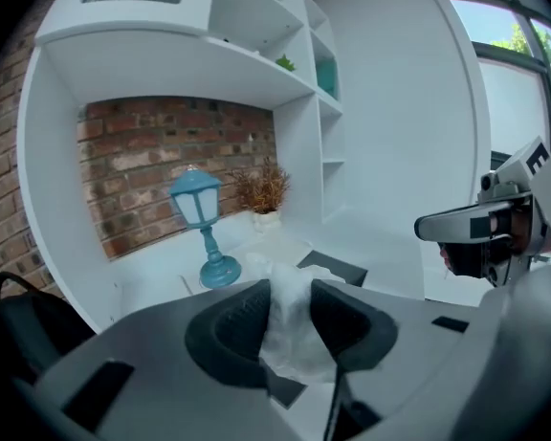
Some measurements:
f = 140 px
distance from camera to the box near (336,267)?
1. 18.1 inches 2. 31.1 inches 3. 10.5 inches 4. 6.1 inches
3
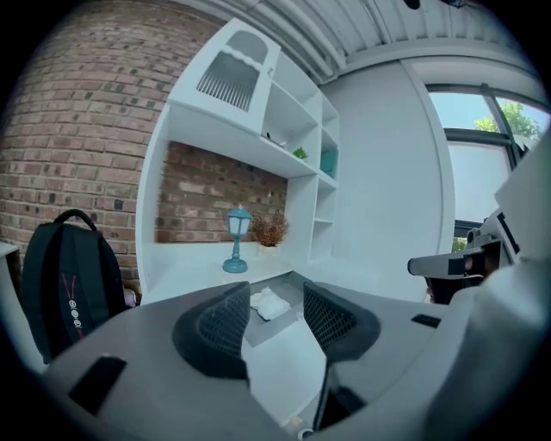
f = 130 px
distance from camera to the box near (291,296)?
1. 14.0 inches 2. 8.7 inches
1
